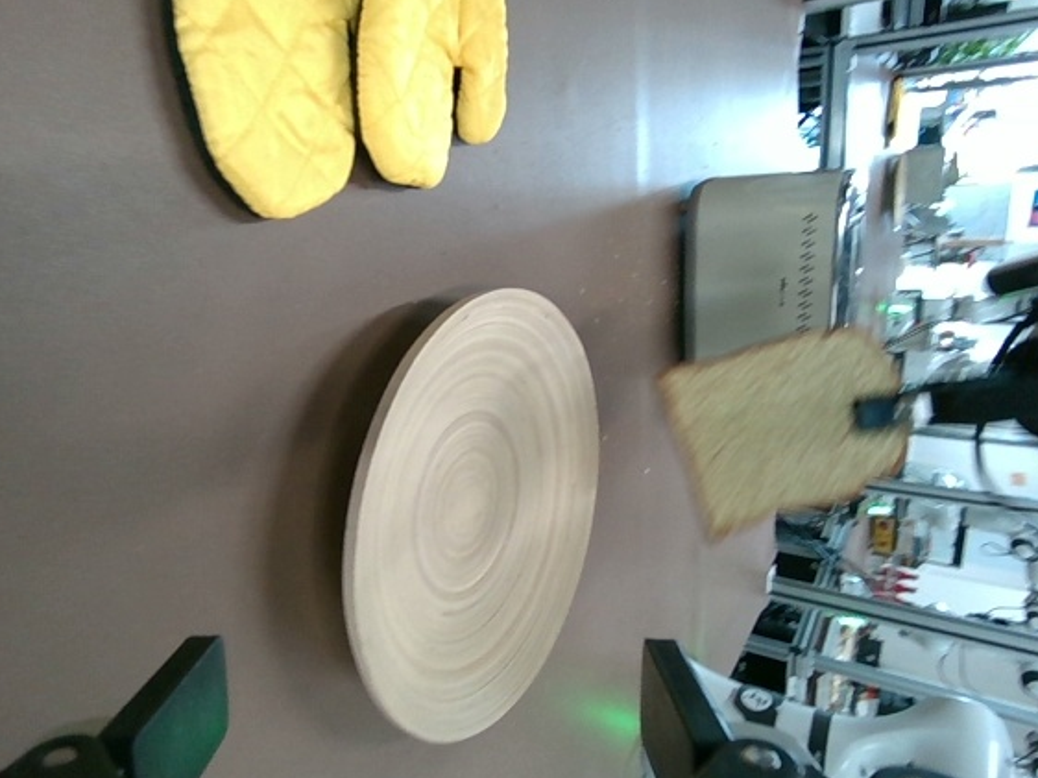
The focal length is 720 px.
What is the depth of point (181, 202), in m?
0.308
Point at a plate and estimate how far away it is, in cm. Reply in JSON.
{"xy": [473, 516], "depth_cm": 49.8}
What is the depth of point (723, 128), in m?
0.952
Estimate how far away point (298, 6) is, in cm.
32.8
